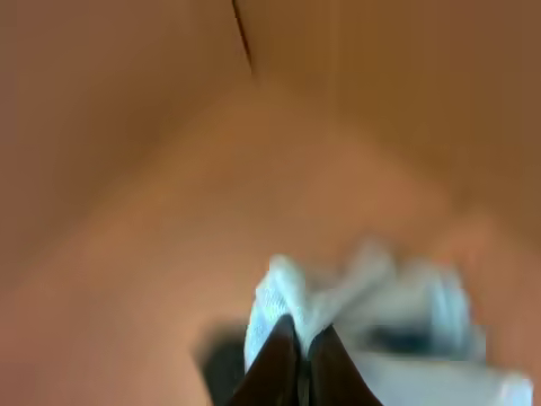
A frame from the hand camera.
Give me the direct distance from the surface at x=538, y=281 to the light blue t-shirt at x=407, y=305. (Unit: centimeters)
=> About 16.2 centimeters apart.
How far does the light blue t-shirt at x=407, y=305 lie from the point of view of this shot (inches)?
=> I'd say 16.5 inches.
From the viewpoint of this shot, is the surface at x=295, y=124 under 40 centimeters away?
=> No.
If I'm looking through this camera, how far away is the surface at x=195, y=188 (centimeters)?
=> Estimated at 53.8 centimeters.
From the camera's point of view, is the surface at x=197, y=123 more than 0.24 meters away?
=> Yes.
